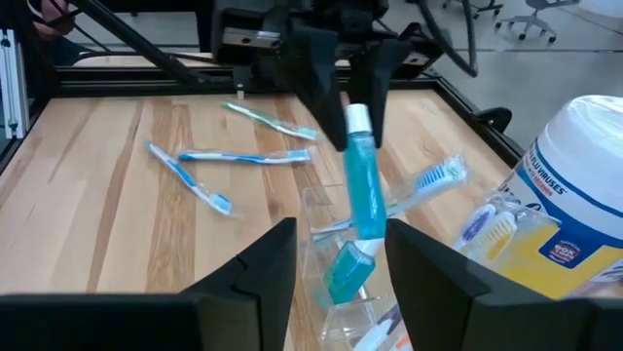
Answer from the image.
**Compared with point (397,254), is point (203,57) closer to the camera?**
Nope

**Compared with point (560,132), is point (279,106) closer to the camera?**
Nope

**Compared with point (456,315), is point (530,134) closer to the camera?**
Nope

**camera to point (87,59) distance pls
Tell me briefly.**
The depth is 602 mm.

